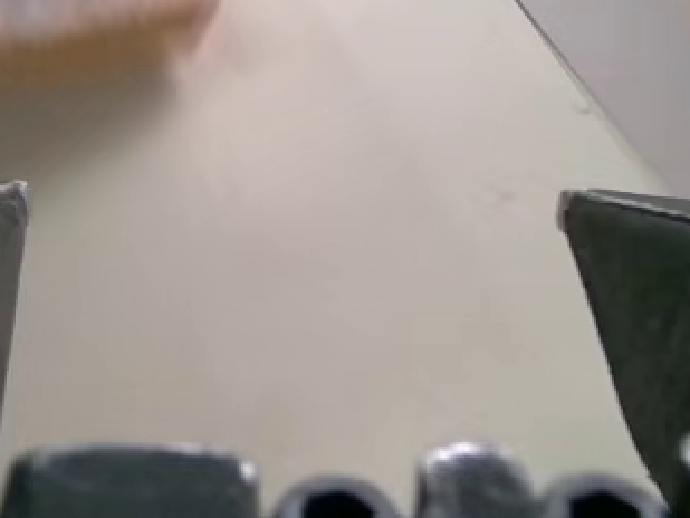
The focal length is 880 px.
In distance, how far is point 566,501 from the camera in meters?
0.061

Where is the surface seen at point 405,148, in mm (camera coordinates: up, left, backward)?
(28, -15, -223)

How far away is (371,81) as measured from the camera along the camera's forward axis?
22.8 centimetres

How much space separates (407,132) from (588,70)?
0.063m

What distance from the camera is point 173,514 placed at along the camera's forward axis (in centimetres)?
5.4

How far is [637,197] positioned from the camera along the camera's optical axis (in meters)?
0.095

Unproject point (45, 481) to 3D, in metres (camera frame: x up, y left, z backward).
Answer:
(-0.014, 0.018, -0.053)

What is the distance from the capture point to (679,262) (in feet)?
0.271

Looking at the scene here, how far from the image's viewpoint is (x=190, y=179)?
0.197 metres

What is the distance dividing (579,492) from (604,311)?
0.135 feet

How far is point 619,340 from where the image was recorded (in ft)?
0.315

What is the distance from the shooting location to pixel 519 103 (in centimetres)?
24.3

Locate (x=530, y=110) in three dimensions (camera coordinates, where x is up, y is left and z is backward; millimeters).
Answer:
(40, -49, -243)

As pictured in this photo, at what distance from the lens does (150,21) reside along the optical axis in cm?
19.9
